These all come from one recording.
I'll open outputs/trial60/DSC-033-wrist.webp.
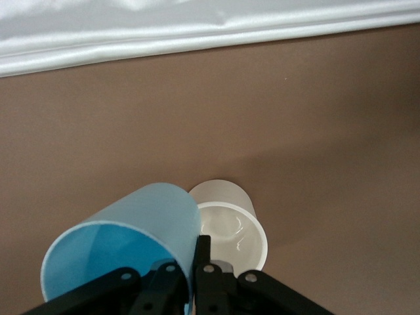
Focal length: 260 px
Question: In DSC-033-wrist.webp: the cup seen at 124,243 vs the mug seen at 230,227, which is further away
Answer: the mug

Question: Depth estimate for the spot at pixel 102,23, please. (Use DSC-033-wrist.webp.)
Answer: 26.8 centimetres

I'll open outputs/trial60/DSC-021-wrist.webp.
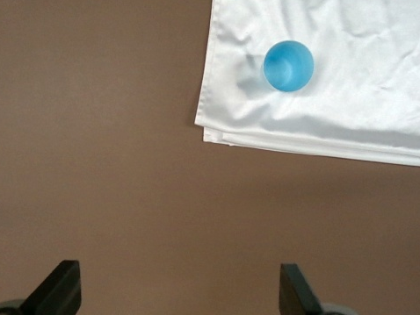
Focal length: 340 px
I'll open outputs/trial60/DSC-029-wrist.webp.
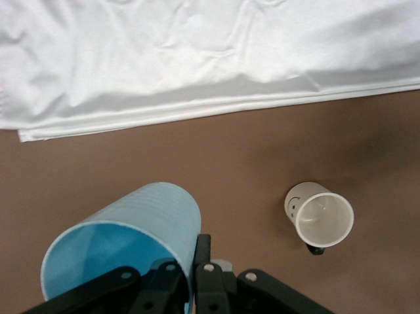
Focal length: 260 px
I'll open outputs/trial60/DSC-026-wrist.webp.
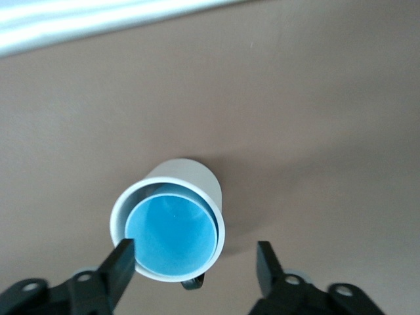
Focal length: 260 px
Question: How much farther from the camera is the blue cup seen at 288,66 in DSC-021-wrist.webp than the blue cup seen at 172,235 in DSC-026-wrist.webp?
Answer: 25.0 centimetres

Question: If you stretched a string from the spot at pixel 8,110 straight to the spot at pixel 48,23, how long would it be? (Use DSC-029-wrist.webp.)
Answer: 16.8 centimetres

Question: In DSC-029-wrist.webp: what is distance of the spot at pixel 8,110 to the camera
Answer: 45.2 centimetres

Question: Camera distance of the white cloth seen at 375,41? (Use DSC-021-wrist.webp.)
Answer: 57.5 centimetres

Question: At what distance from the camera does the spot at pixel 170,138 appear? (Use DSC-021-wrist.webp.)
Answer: 58.8 centimetres

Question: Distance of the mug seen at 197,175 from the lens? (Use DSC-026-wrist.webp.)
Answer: 21.9 centimetres

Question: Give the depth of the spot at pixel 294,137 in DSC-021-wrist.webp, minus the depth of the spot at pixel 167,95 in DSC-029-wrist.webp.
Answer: 13.8 centimetres

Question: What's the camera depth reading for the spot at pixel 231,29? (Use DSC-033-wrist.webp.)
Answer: 26.1 centimetres

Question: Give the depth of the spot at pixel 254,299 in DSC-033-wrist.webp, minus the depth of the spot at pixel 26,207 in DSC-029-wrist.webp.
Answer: -39.2 centimetres

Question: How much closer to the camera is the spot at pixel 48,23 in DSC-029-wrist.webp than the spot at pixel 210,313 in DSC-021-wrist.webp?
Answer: 20.1 centimetres

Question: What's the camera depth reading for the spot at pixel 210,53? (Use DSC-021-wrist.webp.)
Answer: 57.0 centimetres

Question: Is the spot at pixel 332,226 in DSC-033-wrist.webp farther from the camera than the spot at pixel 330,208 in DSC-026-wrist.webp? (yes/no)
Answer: yes

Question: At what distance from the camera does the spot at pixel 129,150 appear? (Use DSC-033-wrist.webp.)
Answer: 30.3 centimetres

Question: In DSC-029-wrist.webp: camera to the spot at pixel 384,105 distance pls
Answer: 45.3 centimetres

